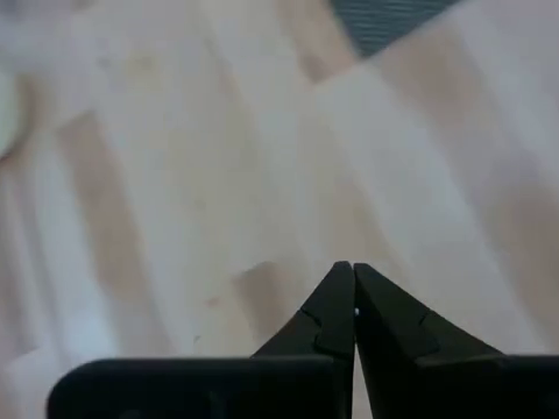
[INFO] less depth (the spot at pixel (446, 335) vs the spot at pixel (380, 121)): The spot at pixel (446, 335).
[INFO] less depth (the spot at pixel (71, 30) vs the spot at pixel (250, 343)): The spot at pixel (250, 343).
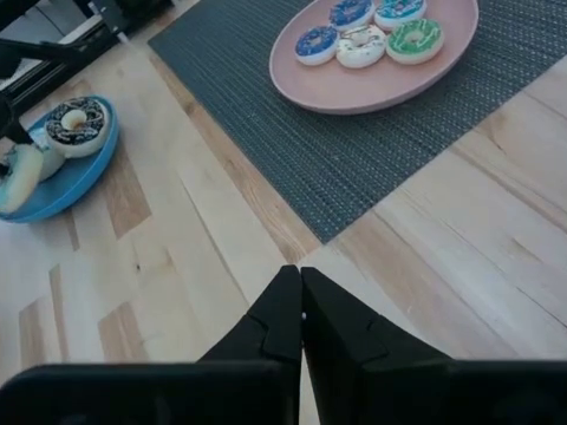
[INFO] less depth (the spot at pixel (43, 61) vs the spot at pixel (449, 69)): The spot at pixel (449, 69).
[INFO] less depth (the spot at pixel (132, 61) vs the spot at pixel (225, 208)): The spot at pixel (225, 208).
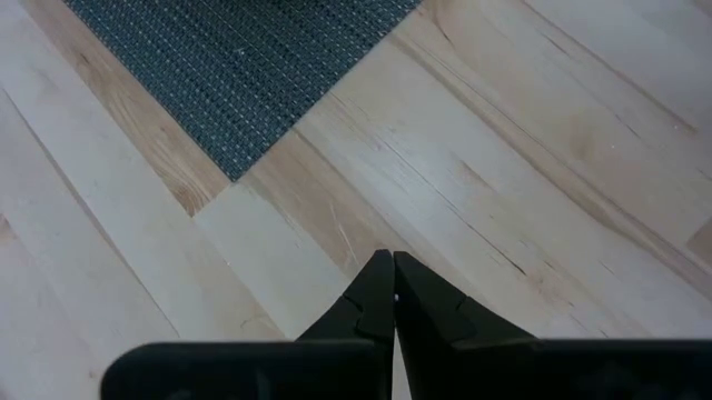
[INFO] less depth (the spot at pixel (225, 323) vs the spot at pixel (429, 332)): The spot at pixel (429, 332).
